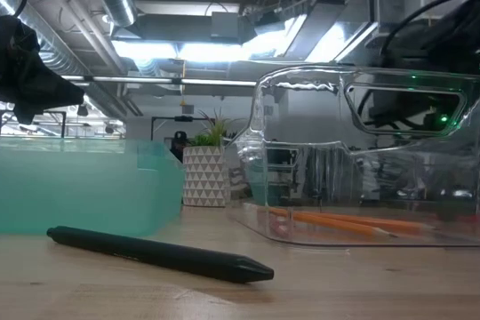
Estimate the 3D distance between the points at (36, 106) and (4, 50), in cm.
11.1
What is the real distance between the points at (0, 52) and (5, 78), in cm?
9.1
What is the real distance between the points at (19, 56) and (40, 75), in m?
0.035
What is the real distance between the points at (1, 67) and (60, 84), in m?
0.076
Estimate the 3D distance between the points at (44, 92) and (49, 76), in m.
0.027
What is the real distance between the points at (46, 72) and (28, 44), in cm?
6.8
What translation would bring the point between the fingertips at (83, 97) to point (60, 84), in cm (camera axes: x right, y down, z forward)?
-2.0, -1.1, -2.7
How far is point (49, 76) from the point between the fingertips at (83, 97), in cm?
5.0
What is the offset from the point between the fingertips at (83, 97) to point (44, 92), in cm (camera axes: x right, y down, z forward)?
-3.5, 0.2, -3.9
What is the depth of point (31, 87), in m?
0.374
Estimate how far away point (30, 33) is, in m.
0.406
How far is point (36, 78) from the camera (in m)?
0.391
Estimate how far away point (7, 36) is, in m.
0.321
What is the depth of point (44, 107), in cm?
42.1
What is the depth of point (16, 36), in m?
0.329
